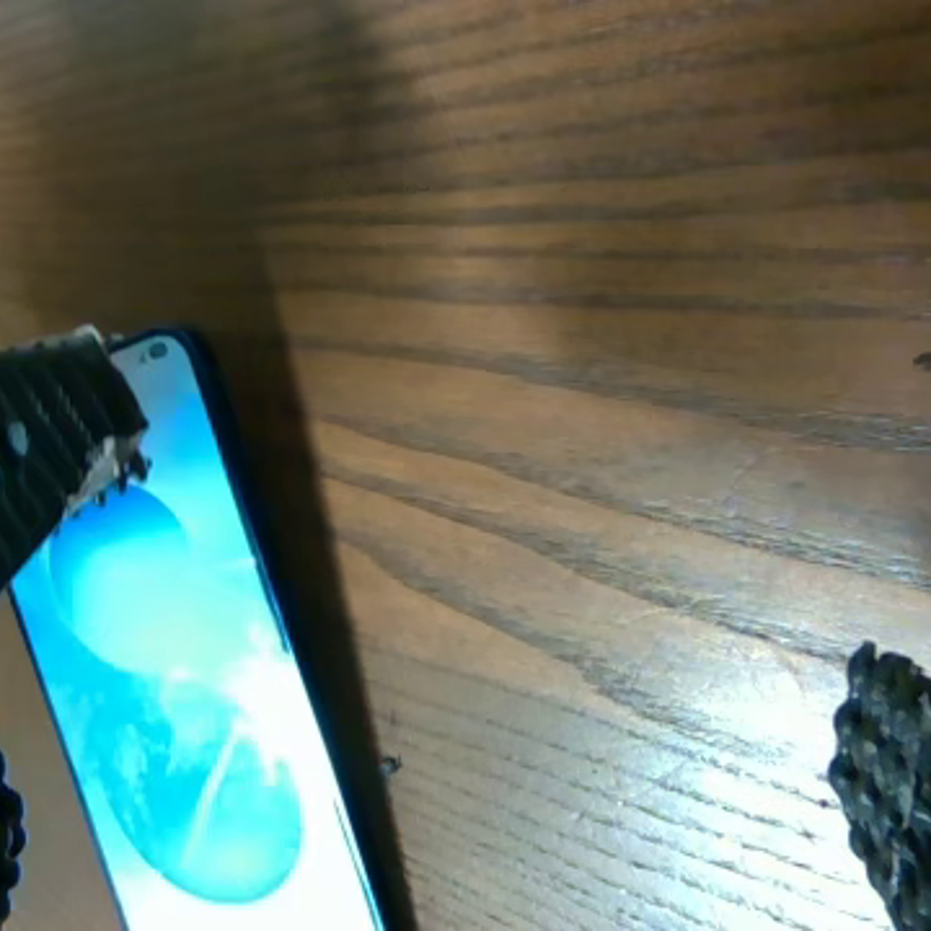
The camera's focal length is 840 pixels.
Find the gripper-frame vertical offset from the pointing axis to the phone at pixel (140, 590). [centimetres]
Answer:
down 3.1
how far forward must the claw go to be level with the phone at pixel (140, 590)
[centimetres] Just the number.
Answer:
8.3
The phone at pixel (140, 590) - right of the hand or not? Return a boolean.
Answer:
False
